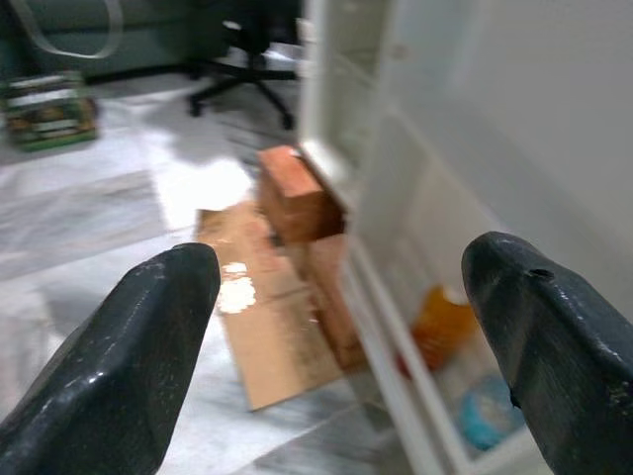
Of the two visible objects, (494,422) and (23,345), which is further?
(23,345)

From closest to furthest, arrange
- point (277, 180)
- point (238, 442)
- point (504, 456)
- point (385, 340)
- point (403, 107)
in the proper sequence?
point (504, 456)
point (403, 107)
point (385, 340)
point (238, 442)
point (277, 180)

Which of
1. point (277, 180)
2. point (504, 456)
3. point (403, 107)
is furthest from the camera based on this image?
point (277, 180)

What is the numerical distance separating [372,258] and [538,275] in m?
0.54

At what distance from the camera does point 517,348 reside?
0.255 feet

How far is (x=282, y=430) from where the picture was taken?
2.575 feet

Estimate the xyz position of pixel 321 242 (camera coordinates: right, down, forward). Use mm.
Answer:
(8, 16, 853)

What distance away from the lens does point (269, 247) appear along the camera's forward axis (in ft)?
3.49

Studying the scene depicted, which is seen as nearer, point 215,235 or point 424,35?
point 424,35

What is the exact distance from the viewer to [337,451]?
77.4 cm

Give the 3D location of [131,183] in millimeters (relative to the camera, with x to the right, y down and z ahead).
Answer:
(-553, -154, 1185)

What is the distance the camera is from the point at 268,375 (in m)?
0.85

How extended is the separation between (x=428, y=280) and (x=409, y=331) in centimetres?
8.5

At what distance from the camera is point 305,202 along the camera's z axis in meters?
0.96

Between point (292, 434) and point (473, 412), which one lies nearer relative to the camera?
point (473, 412)

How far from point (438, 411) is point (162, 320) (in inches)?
16.65

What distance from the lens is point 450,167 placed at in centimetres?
36.3

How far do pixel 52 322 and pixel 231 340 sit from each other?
40.0 cm

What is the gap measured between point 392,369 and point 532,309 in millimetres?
483

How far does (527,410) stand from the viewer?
0.247ft

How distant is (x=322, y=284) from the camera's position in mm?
856

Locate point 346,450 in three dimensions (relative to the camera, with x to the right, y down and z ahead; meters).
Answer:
(0.055, 0.419, 0.777)

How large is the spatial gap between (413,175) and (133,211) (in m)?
0.88
